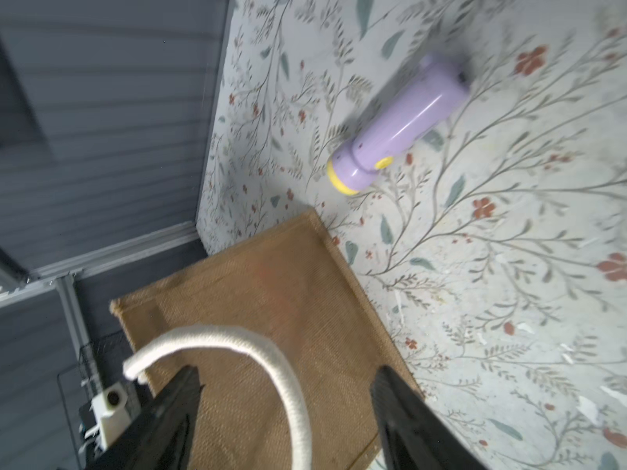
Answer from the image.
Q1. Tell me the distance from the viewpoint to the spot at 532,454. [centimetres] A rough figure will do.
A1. Looks like 25cm.

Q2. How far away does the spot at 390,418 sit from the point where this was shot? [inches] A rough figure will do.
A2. Maybe 3in.

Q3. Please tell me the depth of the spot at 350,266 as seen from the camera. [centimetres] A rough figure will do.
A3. Estimated at 34cm.

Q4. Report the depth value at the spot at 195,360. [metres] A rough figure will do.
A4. Somewhere near 0.22m.

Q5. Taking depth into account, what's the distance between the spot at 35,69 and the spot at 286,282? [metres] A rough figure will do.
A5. I'd say 0.43m.

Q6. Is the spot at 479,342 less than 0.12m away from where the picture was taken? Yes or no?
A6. no

